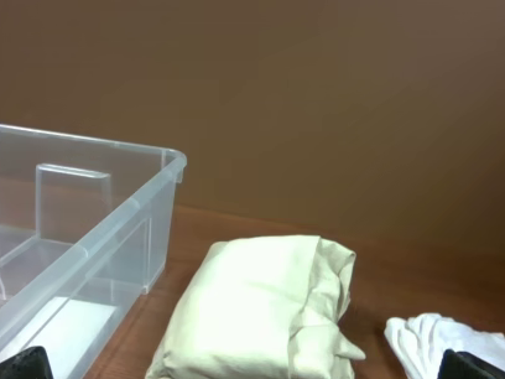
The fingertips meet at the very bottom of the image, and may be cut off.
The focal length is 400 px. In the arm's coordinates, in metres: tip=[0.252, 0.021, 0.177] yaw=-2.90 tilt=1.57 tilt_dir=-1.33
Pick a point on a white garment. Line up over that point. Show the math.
White garment: at (254, 353)
Where the gripper would land: below the picture
Error right in the picture: about 0.014 m
Error up in the picture: about 0.145 m
Picture right, in the arm's axes = (cos(yaw), sin(yaw)) = (cos(-2.90), sin(-2.90)) = (-0.971, -0.239)
Picture up, in the arm's axes = (-sin(yaw), cos(yaw)) = (0.239, -0.971)
Move = error right * picture right + error up * picture up = 0.014 * (-0.971, -0.239) + 0.145 * (0.239, -0.971) = (0.021, -0.144) m
Target = tip + move = (0.252, 0.021) + (0.021, -0.144) = (0.273, -0.123) m
Distance to move = sqrt(0.021^2 + (-0.144)^2) = 0.146 m
Lined up before moving (within 0.02 m)? 0.146 >= 0.02, so no
